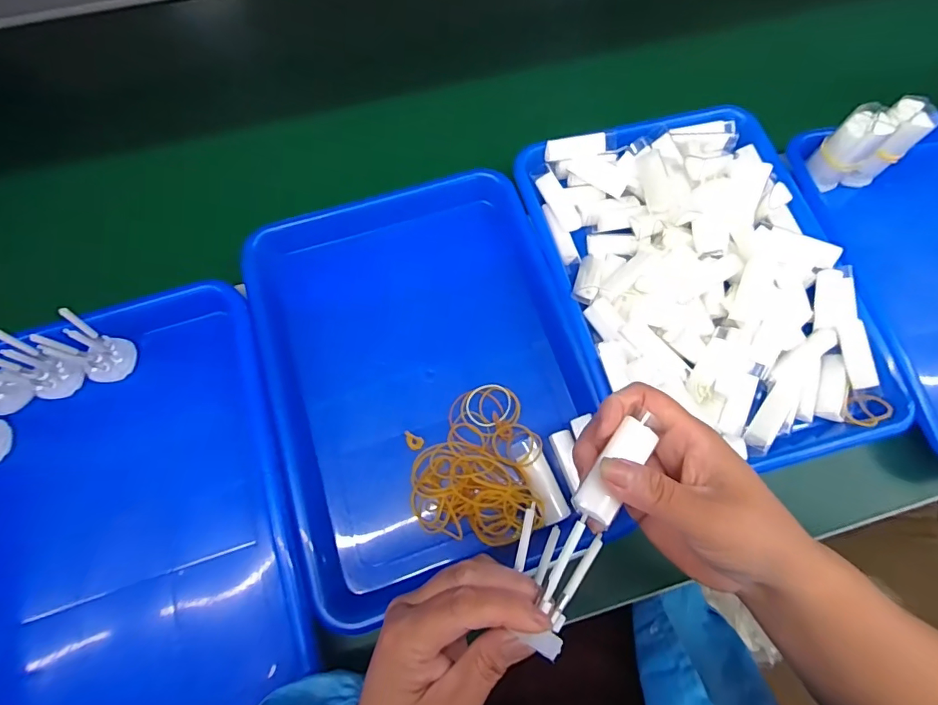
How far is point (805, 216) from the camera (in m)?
0.366
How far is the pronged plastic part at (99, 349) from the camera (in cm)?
34.6
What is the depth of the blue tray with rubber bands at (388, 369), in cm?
38.4
